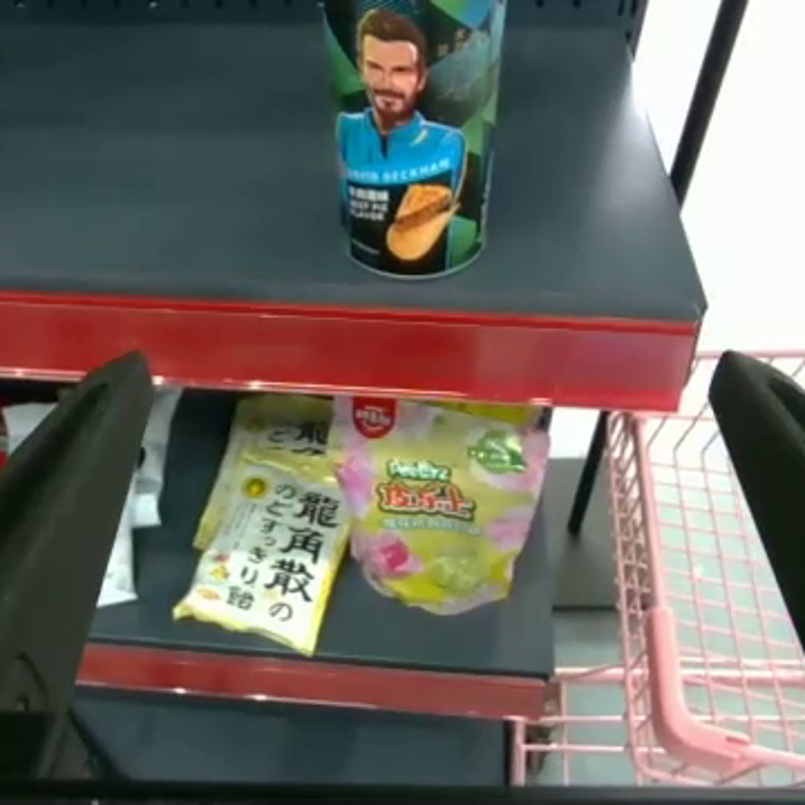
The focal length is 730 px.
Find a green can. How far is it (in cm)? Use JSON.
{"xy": [414, 48], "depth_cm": 24.3}
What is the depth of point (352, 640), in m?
0.65
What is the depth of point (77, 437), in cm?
10.1
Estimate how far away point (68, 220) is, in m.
0.34
